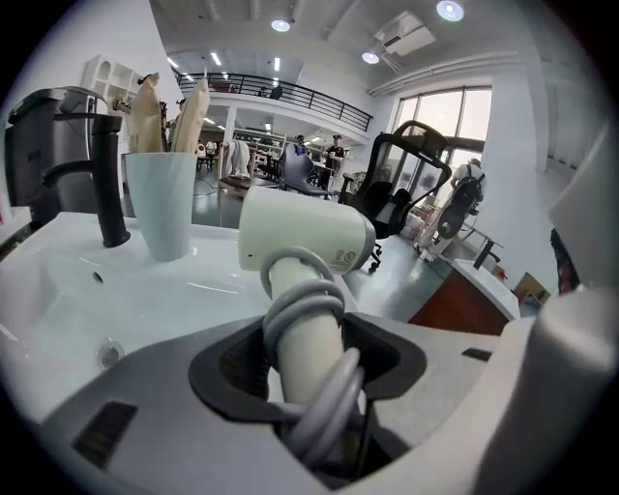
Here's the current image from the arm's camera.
From this vantage point, how far off is the spot at pixel 336,186, in m? Just the number. 1.97
Does this frame include the hair dryer? Reply YES or NO. YES
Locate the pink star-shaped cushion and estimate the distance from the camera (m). Not visible
